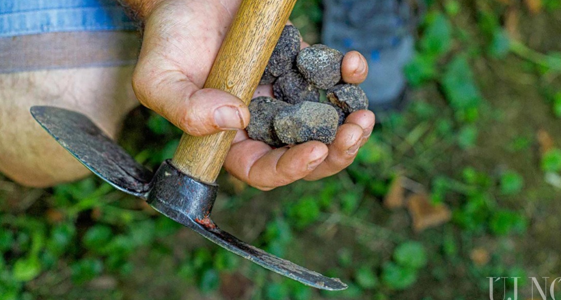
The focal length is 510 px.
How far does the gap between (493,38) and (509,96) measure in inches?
12.0

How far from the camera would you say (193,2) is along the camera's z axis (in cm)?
141

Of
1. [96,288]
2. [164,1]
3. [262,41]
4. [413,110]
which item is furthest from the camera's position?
[413,110]

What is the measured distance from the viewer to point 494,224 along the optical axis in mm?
2269

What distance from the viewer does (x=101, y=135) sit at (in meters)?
1.48

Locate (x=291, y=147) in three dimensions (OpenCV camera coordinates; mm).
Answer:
(27, -7, 1308)

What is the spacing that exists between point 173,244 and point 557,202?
180cm

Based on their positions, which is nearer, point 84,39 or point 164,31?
point 164,31

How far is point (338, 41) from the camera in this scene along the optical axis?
2.36 metres

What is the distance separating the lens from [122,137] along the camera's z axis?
2.21 meters

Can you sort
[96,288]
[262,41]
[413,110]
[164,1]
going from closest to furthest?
[262,41], [164,1], [96,288], [413,110]

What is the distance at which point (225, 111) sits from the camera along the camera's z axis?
108 cm

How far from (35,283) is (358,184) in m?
1.40

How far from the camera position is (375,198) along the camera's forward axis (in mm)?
2333

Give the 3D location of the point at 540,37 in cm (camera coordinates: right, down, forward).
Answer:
(136, -59, 267)

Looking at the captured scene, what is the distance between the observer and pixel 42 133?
1.66 metres

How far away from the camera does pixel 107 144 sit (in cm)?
143

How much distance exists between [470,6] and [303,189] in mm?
1343

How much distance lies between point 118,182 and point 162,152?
83 centimetres

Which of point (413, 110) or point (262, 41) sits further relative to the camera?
point (413, 110)

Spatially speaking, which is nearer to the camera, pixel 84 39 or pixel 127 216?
pixel 84 39

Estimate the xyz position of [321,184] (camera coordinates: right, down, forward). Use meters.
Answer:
(0.18, 0.15, 2.28)

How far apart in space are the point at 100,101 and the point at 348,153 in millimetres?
892
